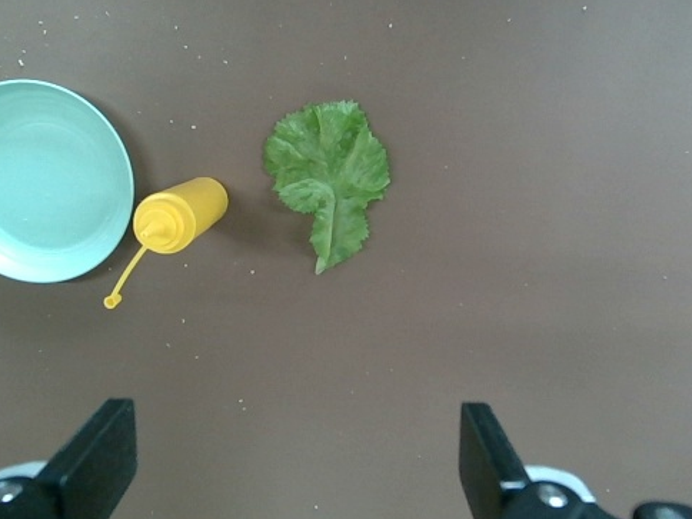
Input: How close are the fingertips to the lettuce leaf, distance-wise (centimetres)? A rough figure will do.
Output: 40
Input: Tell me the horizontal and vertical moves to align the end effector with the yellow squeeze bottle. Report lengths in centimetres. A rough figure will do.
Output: left by 11, up by 3
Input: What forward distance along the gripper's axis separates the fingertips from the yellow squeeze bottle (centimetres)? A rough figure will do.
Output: 25
